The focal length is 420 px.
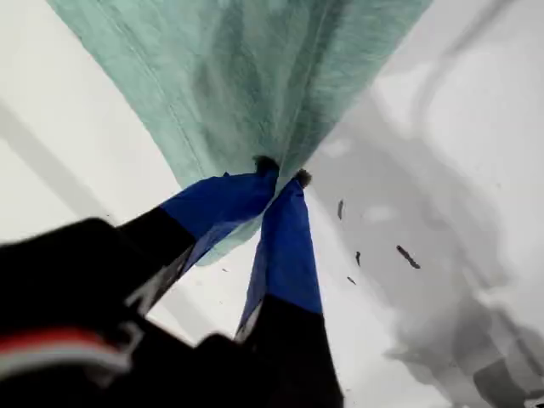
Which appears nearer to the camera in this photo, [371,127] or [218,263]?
[371,127]

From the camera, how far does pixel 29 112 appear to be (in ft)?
0.826

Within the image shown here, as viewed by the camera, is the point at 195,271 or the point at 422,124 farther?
the point at 195,271

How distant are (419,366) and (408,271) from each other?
0.240 feet

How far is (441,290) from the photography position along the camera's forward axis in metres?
0.206

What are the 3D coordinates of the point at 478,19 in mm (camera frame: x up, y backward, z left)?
(59, -135, -67)

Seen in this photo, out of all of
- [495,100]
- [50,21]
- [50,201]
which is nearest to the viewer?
[495,100]

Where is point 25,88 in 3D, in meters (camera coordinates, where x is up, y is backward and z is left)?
(0.066, -0.240, 0.139)

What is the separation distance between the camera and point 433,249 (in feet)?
0.637

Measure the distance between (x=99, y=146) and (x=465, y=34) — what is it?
195mm

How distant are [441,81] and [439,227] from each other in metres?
0.067

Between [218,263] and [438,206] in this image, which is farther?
[218,263]

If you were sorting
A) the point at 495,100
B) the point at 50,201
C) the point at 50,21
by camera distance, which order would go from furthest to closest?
the point at 50,201, the point at 50,21, the point at 495,100

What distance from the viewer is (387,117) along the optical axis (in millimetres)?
166

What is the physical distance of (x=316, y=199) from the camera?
20.3cm

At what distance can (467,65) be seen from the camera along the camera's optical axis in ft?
0.474

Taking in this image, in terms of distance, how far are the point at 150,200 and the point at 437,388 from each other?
20.5 centimetres

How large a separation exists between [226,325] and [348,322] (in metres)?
0.095

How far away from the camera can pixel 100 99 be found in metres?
0.222

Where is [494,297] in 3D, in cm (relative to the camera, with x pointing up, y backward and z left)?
(-4.3, -19.6, -10.5)

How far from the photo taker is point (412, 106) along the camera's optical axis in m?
0.160

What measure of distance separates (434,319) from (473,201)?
76 mm

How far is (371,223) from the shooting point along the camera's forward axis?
199 millimetres
